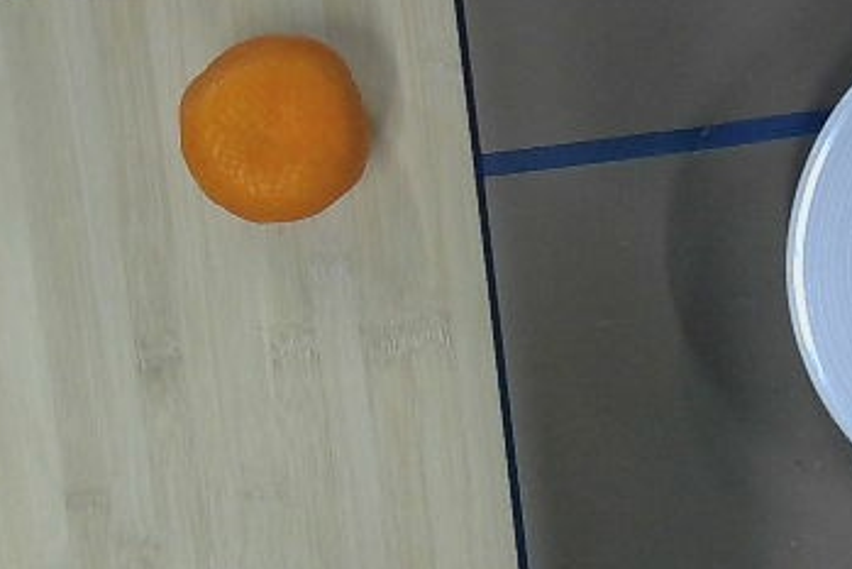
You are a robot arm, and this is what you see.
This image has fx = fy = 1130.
### How wide does the orange measure?
Options: 97 mm | 68 mm | 33 mm | 48 mm
68 mm

### If I'm looking through this camera, how far away is the orange?
Options: 248 mm | 150 mm | 410 mm
410 mm

